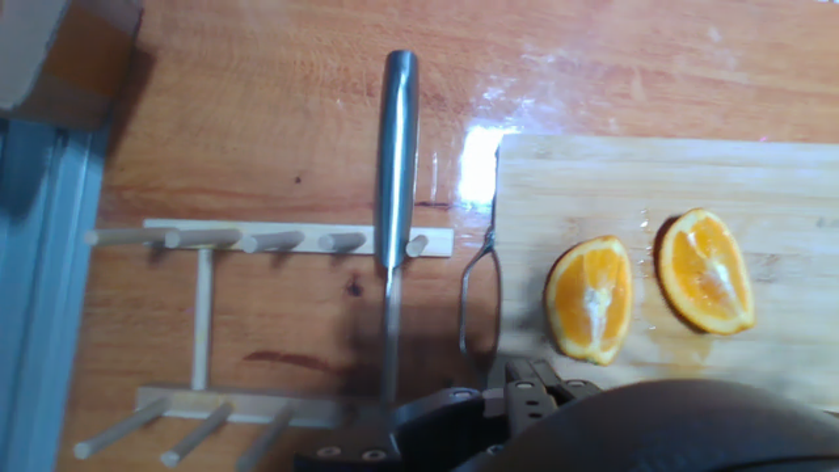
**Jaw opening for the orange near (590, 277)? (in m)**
Looks like 0.053 m.

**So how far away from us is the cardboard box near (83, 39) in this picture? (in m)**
Its depth is about 0.368 m.

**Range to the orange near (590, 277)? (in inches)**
14.3 in from the camera.

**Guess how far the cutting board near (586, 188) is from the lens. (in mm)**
Estimated at 395 mm.

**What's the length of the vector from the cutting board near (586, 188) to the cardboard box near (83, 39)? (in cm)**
~33.2 cm

